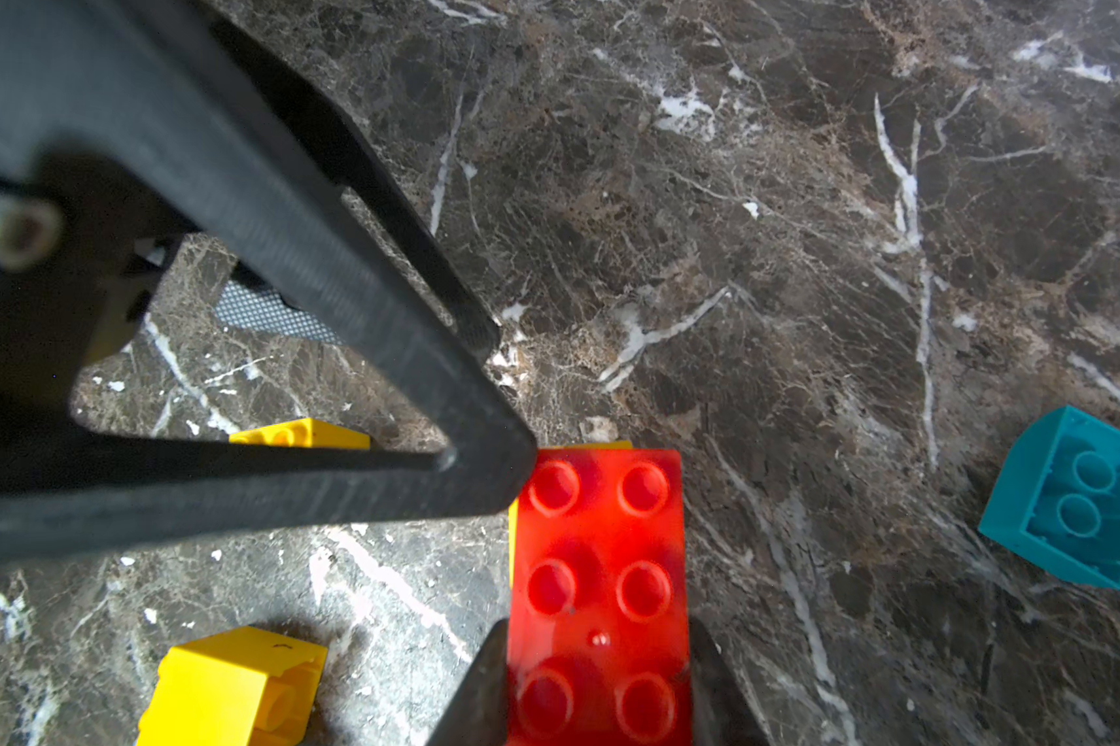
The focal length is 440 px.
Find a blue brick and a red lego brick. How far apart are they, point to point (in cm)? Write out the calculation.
Blue brick: pixel (1077, 481), depth ≈ 15.0 cm
Red lego brick: pixel (598, 617), depth ≈ 7.5 cm
Difference in the image plane ≈ 16.6 cm
Depth difference = 15.0 − 7.5 = 7.5 cm
Straight-line distance = √(difference in the image plane² + depth difference²) = √(16.6² + 7.5²) = 18.2 cm
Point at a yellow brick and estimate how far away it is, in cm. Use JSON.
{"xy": [227, 712], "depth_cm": 14.6}
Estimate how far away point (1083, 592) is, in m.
0.161
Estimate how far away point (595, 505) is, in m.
0.082
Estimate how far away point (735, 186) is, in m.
0.212
